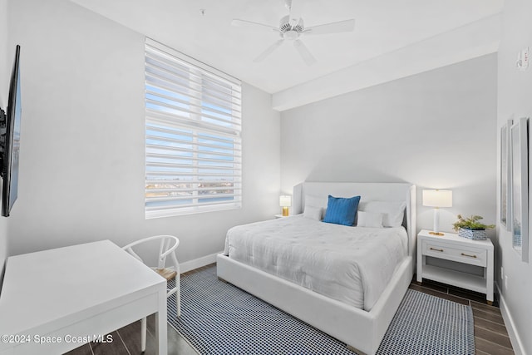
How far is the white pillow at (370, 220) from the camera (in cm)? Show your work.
Edges: (357, 218), (382, 220)
Physical size ≈ 32.7 cm
Apparent size = √((382 − 357)² + (220 − 218)²) = 25 px
Focal length ≈ 230 px
Distance from the camera = focal length × physical size / apparent size = 230 × 32.7 / 25 = 300.8 cm
